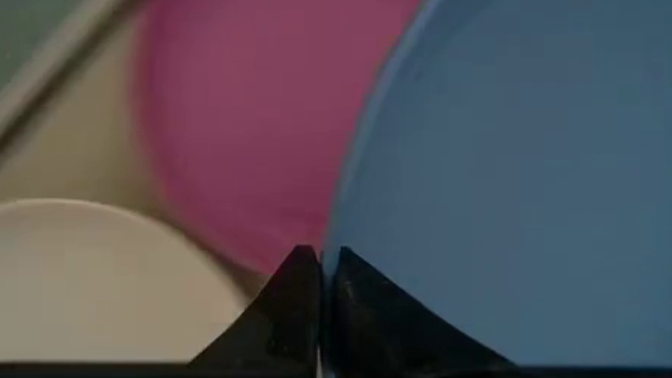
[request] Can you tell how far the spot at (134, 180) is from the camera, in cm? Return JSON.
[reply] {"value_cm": 24.4}
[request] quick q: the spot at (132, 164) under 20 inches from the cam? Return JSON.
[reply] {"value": true}
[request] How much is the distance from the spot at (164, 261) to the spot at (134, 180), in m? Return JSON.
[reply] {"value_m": 0.050}
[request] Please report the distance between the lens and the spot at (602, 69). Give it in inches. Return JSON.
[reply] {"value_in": 5.4}
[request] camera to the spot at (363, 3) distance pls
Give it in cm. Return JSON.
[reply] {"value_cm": 26.5}
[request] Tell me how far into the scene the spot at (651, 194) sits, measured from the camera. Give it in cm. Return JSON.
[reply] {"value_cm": 15.4}
